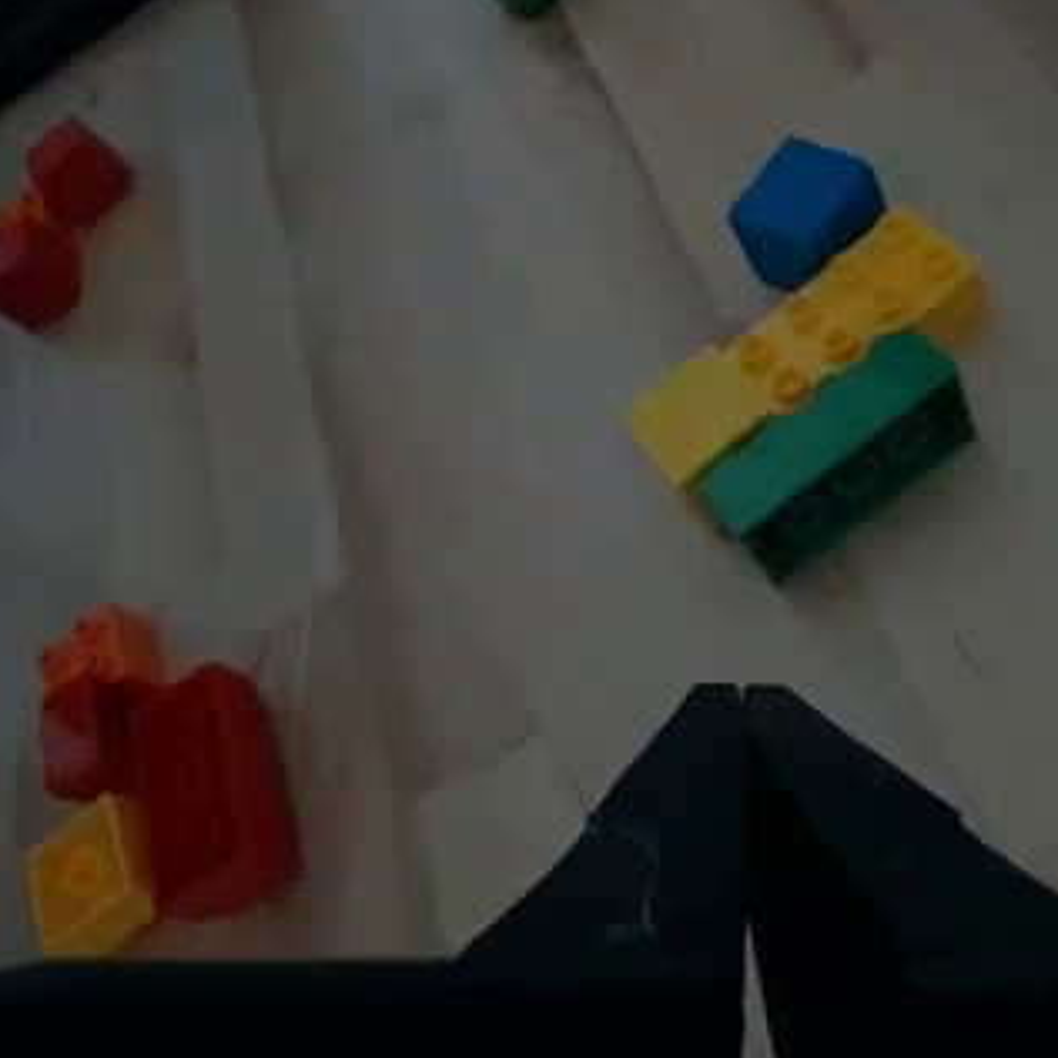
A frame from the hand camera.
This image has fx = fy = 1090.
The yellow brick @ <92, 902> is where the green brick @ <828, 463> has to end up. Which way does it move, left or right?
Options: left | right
left

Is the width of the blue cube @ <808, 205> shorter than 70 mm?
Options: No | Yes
Yes

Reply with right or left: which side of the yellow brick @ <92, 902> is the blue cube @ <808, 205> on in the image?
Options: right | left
right

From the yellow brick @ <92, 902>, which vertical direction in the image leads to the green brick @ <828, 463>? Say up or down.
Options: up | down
up

